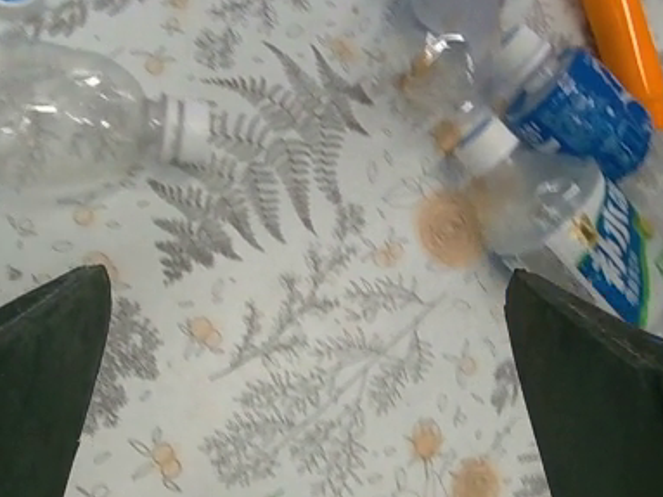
[request] In this picture, how far from the camera is the point at (21, 269)? Roughly is fine. Write numbers in words.
[reply] Thirty-two centimetres.
[request] Along the viewing direction, how far away is the point at (592, 348)? Roughly is fine. Write numbers in words.
[reply] Eleven centimetres.
[request] the depth at the point at (480, 66)? Roughly is fine. Write numbers in words.
[reply] Thirty-five centimetres.
[request] Tell me the distance from the viewpoint to the point at (452, 385). Roughly is fine. Write numbers in words.
[reply] Thirty-eight centimetres.
[request] How far off is the point at (371, 347) from whoever took this picture? Roughly is fine. Write numbers in words.
[reply] Thirty-seven centimetres.
[request] How far from the camera would you say the point at (122, 163) is? Roughly is fine. Write numbers in words.
[reply] Thirty-four centimetres.
[request] How far apart, point to point, are the point at (21, 269) and the point at (122, 163)? Roughly is fine. Write numbers in words.
[reply] Seven centimetres.
[request] Straight-line distance, the point at (592, 348) to the point at (480, 66)? Roughly is fine. Write numbers in words.
[reply] Twenty-seven centimetres.
